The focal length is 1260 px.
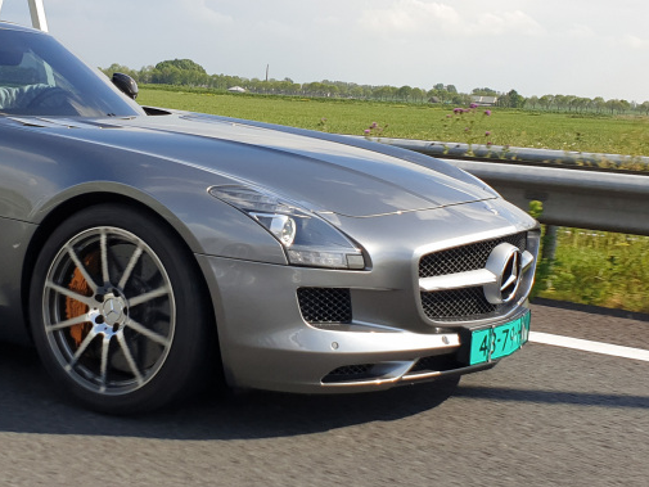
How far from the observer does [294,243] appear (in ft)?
13.2

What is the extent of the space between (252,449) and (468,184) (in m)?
1.64

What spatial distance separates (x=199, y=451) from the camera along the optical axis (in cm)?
391

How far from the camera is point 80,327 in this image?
435 cm

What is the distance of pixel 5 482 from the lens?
3.51 metres

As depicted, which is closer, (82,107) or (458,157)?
(82,107)

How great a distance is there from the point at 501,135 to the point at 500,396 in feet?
80.0

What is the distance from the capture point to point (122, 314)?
167 inches

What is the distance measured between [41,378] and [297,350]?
46.9 inches

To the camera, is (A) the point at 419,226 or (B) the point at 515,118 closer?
(A) the point at 419,226

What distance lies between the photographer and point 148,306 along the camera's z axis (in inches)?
167

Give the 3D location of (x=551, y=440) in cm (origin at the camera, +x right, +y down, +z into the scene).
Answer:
(76, 66, 425)

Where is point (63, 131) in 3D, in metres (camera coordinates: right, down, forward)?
(-0.97, -0.42, 4.64)

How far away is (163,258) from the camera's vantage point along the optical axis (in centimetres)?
414

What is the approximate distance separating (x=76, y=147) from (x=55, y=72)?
1195 mm

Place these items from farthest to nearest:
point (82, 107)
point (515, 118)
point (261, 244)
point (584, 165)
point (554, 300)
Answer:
point (515, 118), point (584, 165), point (554, 300), point (82, 107), point (261, 244)

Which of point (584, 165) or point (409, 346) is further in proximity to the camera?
point (584, 165)

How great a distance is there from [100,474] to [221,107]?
4791cm

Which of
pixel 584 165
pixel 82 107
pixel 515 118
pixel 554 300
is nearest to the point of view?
pixel 82 107

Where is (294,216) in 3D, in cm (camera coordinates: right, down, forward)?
(-10, -9, 411)

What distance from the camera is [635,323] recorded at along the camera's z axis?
6.43 meters

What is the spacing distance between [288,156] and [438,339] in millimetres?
964

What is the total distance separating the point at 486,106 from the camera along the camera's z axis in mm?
13591
